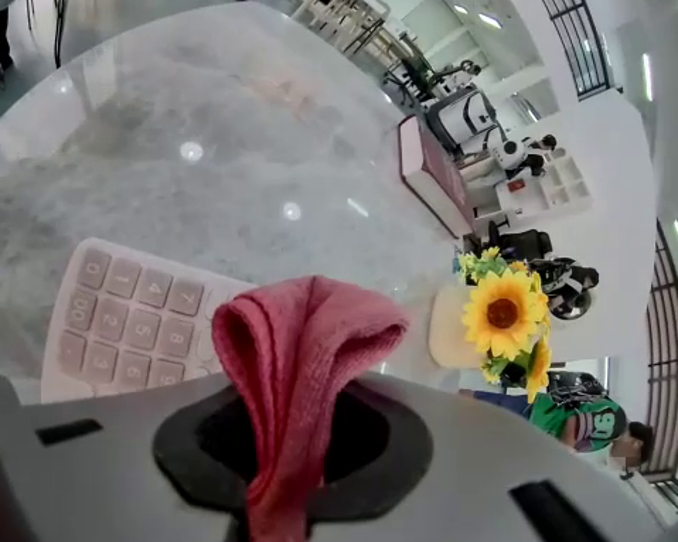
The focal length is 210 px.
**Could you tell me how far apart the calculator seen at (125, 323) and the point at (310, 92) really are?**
308mm

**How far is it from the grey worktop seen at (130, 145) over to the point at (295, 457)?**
205mm

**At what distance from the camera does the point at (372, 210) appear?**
255mm

